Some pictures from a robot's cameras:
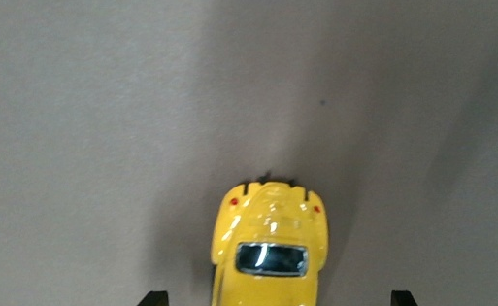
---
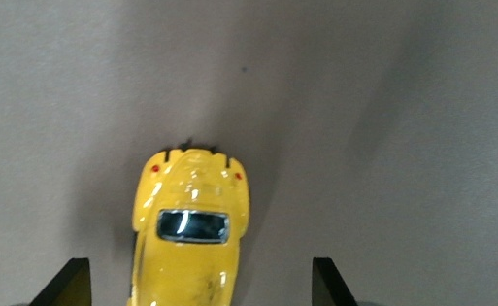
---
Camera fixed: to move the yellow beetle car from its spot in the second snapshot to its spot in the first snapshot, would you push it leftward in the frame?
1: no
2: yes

1: no

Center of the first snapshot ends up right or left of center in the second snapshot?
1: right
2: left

2: left

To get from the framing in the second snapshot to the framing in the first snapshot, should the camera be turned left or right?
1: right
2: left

2: left

